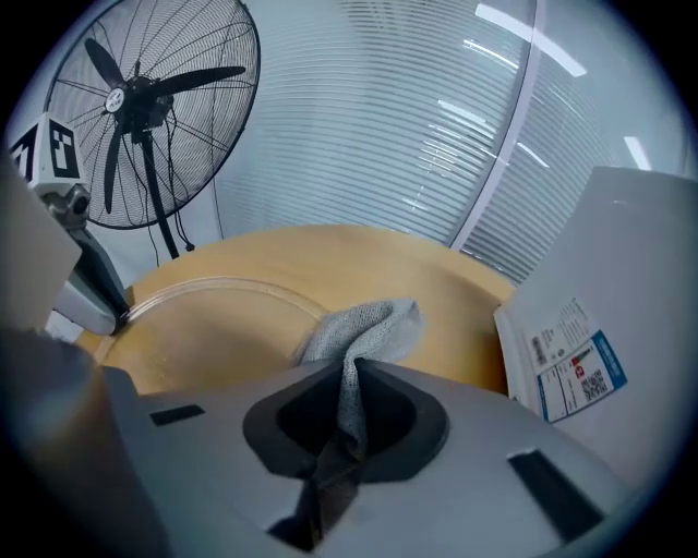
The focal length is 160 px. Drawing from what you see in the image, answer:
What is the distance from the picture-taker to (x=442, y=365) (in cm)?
14.1

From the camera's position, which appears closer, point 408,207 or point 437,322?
point 437,322

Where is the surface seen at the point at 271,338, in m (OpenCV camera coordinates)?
(-0.065, 0.049, 0.122)

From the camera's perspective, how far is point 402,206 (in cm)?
47.6

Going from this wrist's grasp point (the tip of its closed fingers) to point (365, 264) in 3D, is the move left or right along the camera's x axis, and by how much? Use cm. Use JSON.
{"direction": "right", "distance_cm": 3.0}

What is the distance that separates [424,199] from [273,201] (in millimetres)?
570

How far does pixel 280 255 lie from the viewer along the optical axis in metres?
0.208

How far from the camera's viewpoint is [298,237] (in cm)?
25.3

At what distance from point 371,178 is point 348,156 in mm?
99

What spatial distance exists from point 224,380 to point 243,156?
80.3 cm

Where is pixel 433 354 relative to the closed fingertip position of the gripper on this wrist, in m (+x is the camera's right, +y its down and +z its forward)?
(0.092, 0.025, 0.042)

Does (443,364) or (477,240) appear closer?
(443,364)

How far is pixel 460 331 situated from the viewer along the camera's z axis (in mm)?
181

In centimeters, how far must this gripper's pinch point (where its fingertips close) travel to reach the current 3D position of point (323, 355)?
1.4

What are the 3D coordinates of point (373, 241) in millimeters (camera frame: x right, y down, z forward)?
(44, -70, 306)

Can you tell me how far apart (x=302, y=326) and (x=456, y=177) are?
528 mm

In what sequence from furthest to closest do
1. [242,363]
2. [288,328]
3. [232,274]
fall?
[232,274]
[288,328]
[242,363]

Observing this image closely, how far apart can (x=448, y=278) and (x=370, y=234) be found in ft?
0.568

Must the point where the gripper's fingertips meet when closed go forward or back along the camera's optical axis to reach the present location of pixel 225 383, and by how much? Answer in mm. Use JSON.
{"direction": "back", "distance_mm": 20}

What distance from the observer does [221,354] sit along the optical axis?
0.327ft

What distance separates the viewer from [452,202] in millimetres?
418

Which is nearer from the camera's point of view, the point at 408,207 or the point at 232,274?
the point at 232,274

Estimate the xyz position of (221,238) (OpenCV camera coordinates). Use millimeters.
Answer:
(-730, -228, 784)

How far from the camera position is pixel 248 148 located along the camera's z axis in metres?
0.495

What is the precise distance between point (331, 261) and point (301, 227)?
4.12 inches

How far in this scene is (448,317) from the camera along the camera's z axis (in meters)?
0.197

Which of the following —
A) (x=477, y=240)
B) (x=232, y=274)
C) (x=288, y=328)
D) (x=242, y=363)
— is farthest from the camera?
(x=477, y=240)
